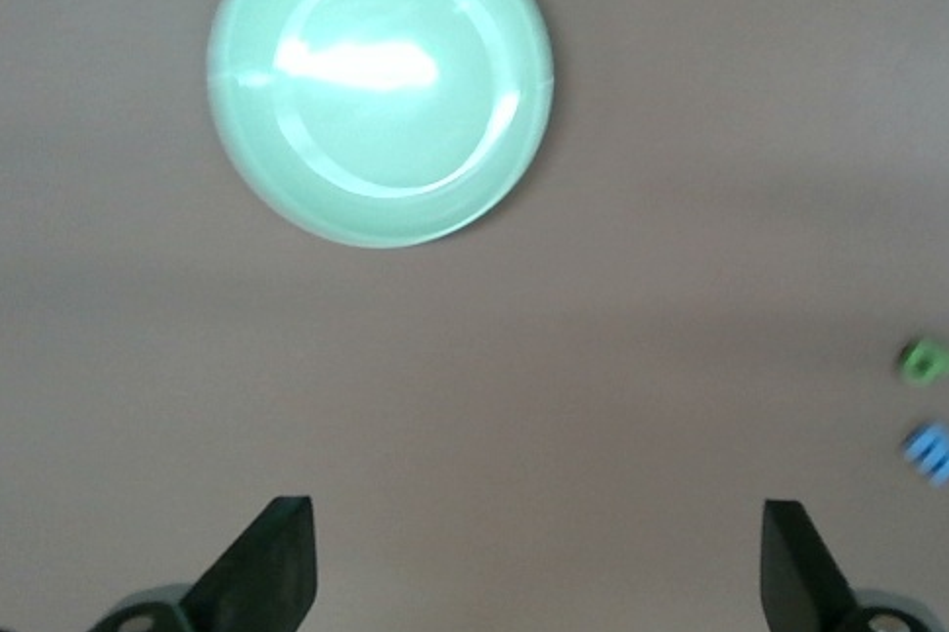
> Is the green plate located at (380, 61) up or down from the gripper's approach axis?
Up.
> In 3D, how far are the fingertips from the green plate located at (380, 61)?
About 37.5 centimetres.
